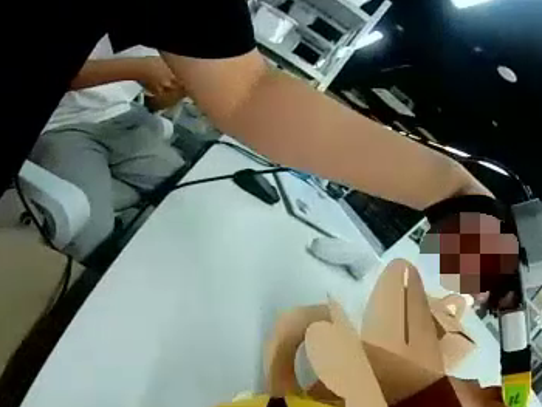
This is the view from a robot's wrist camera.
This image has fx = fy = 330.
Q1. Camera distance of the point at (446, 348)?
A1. Measured from the camera, the point at (446, 348) is 0.329 m away.

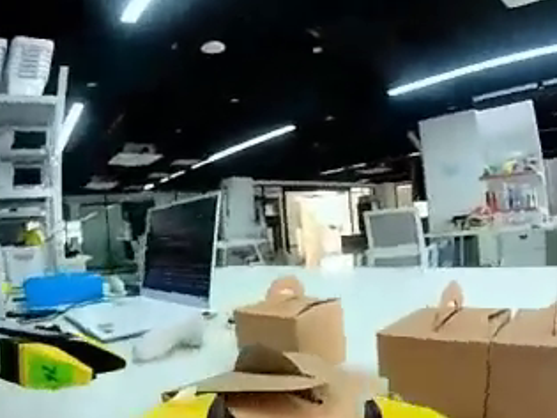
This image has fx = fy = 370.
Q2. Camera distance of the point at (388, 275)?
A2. Measured from the camera, the point at (388, 275) is 1.120 m away.

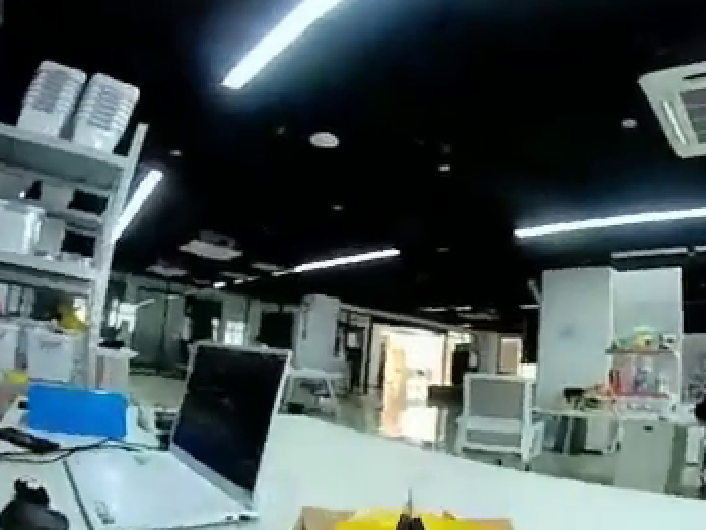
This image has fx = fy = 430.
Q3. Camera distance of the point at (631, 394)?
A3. Measured from the camera, the point at (631, 394) is 2.943 m away.

